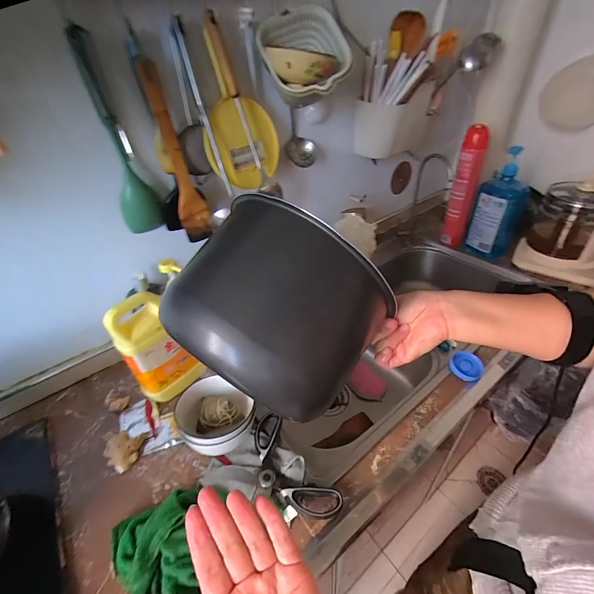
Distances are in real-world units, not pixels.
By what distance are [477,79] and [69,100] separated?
37.99 inches

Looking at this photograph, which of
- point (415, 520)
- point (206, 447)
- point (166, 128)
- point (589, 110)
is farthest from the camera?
point (415, 520)

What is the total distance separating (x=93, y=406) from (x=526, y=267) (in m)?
1.08

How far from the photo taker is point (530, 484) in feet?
0.98

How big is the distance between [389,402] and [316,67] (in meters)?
0.72

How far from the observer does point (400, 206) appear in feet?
3.58

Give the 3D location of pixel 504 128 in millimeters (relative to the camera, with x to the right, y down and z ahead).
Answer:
(619, -503, 907)

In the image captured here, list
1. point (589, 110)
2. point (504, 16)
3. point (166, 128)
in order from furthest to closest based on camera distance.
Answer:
point (589, 110) → point (504, 16) → point (166, 128)

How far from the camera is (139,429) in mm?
548

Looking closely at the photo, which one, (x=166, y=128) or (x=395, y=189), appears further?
(x=395, y=189)

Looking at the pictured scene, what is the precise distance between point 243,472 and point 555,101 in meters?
1.19

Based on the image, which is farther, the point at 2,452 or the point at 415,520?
the point at 415,520

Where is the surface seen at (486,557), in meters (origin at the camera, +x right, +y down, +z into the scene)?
(0.184, 0.253, 0.296)

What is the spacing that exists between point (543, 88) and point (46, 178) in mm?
1202

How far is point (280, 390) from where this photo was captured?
27.7 cm

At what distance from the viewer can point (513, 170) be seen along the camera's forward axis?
79.6 centimetres

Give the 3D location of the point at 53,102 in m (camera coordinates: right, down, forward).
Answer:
(-0.368, -0.294, 0.461)

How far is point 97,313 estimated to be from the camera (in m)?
0.66

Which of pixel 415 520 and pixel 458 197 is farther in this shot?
pixel 415 520

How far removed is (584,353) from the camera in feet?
0.99

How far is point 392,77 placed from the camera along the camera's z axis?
628mm

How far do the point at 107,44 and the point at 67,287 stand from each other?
17.39 inches

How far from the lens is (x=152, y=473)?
494 mm
